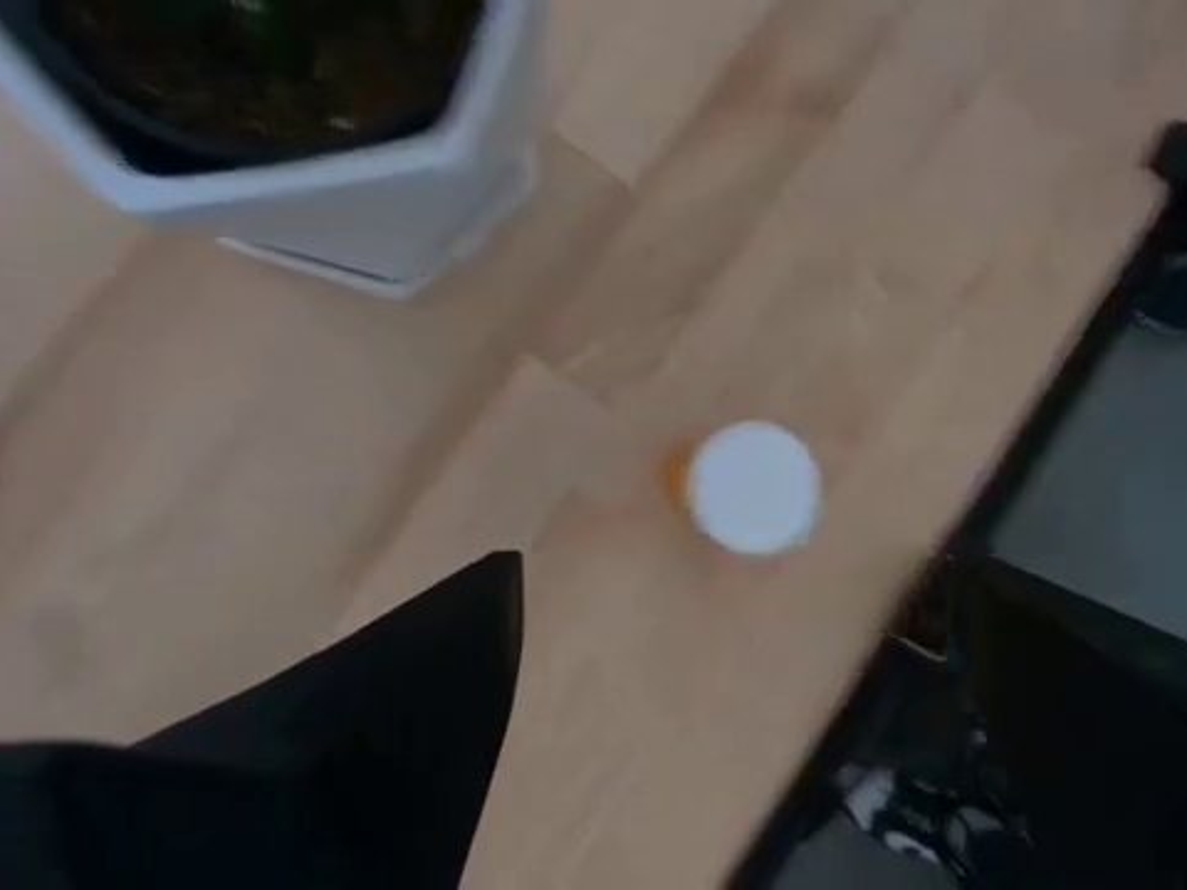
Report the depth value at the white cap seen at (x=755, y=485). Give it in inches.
10.9
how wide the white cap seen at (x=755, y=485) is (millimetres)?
46
